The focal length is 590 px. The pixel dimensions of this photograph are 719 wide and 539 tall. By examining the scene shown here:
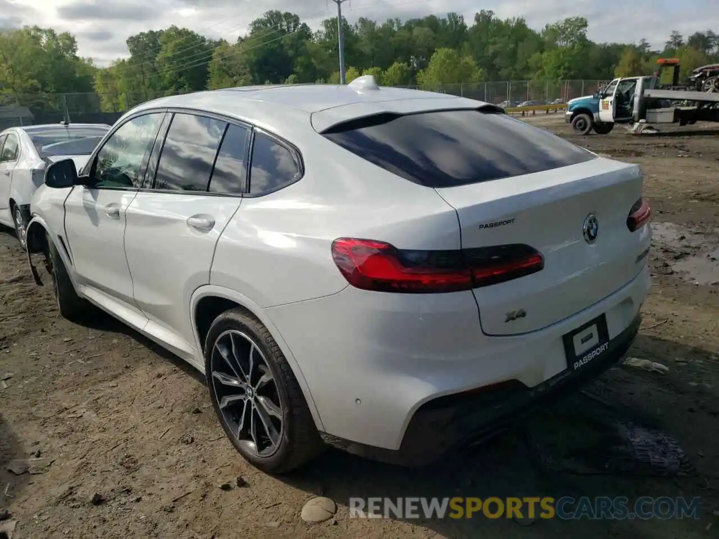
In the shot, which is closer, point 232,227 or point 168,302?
point 232,227

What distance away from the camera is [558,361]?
7.83 feet

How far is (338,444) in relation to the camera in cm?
243

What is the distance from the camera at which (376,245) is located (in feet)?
7.07

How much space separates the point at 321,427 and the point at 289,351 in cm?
35

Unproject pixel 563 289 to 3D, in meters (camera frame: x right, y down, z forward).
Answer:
(0.80, 0.08, 2.33)

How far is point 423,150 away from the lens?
2.56 metres

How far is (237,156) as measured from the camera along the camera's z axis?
9.58 feet

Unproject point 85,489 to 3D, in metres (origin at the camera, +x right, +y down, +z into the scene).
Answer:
(-1.31, 1.05, 2.83)

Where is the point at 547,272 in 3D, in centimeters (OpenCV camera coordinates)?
(72, 1, 227)

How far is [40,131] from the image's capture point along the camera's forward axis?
7.81 metres

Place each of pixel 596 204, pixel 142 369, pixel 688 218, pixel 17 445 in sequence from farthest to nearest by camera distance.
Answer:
1. pixel 688 218
2. pixel 142 369
3. pixel 17 445
4. pixel 596 204

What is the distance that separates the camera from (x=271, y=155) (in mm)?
2758

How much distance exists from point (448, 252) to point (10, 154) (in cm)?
762

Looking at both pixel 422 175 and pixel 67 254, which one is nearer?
pixel 422 175

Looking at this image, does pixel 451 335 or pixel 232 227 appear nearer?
pixel 451 335

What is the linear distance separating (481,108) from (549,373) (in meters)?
1.58

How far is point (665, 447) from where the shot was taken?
2.85m

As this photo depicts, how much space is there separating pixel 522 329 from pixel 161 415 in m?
2.25

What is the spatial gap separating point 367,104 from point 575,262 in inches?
48.6

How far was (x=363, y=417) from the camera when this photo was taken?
2285mm

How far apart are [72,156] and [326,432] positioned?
6087 millimetres

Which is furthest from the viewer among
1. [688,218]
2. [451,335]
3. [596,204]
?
[688,218]
